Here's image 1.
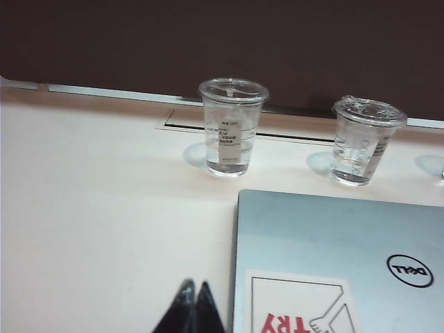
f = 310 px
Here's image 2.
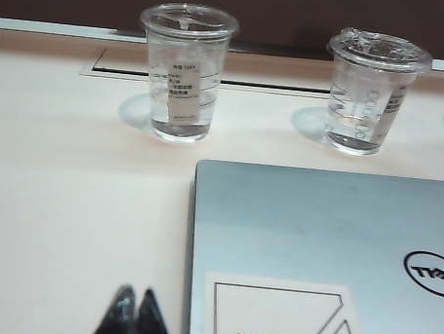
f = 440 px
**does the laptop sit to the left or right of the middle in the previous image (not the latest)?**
Right

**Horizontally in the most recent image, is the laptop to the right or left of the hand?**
Right

